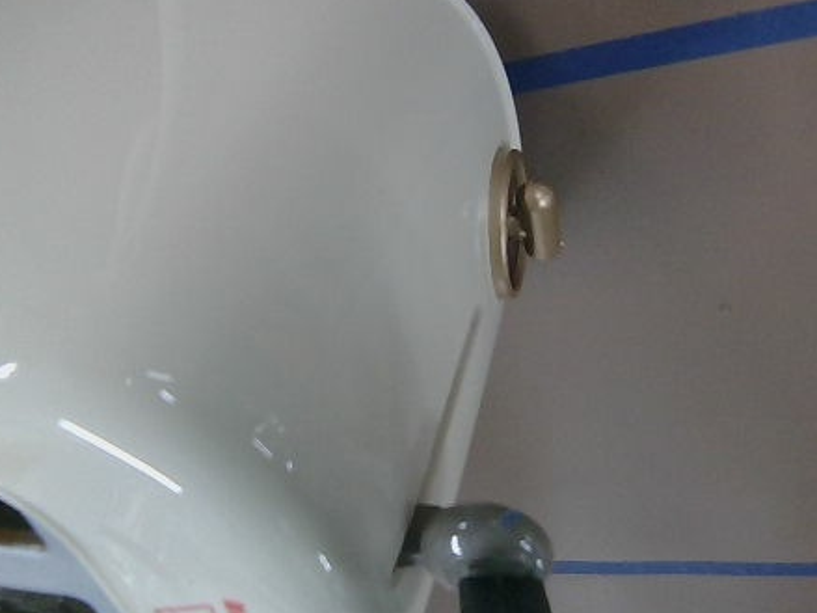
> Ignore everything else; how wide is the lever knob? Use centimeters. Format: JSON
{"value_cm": 1.2}
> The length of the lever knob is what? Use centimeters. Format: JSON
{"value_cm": 2.3}
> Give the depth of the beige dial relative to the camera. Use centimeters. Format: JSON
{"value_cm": 21.6}
